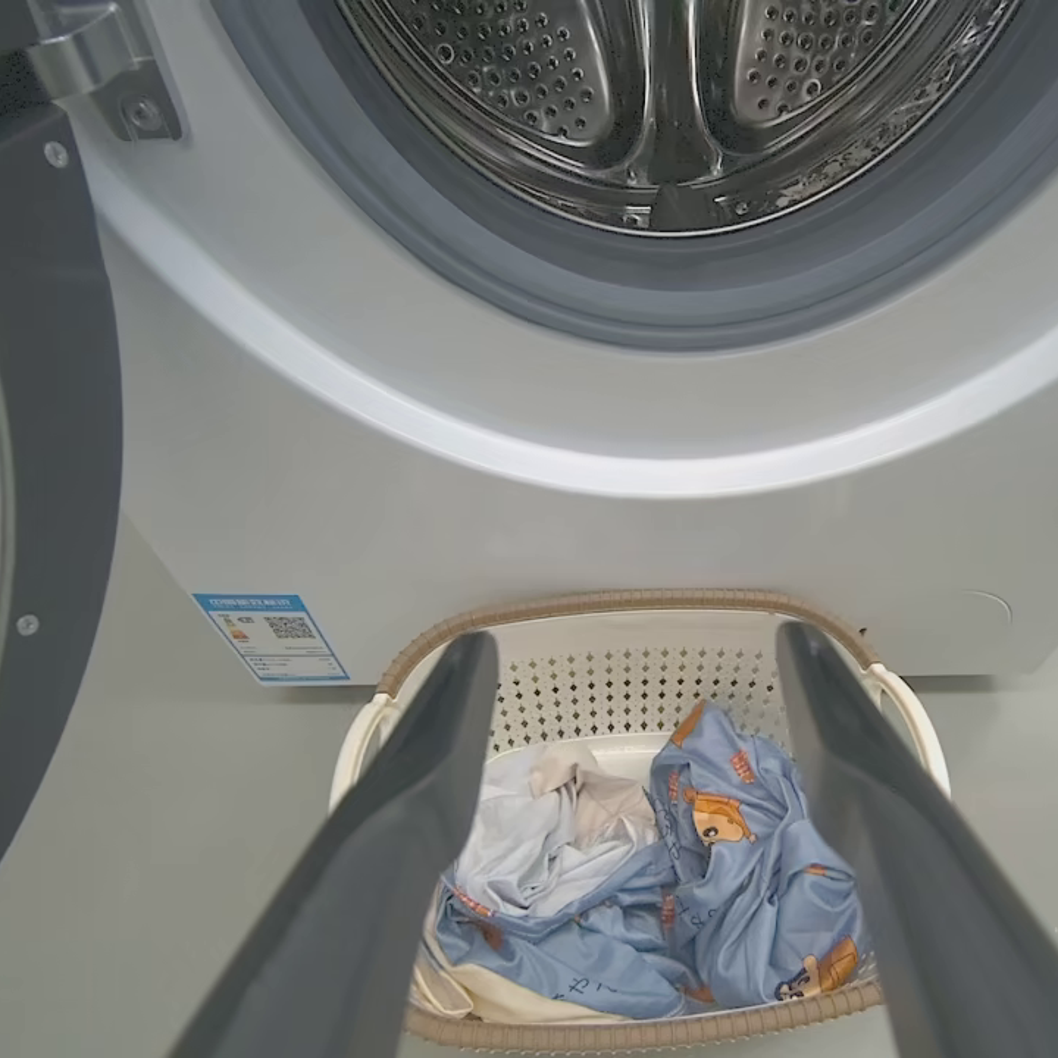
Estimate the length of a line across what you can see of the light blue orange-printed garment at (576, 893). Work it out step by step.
True span ≈ 13.8 cm
Opposite edges: (551, 999), (606, 774)
Apparent span = √((606 − 551)² + (999 − 774)²) = 232 px
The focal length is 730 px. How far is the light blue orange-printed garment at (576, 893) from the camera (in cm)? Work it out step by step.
Depth = focal length × true span / apparent span = 730 × 13.8 / 232 = 43.4 cm
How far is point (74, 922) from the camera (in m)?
0.446
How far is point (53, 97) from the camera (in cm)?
20.9
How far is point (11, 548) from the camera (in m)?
0.212
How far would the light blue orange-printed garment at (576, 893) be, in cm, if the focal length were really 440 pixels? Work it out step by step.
Depth = focal length × true span / apparent span = 440 × 13.8 / 232 = 26.2 cm
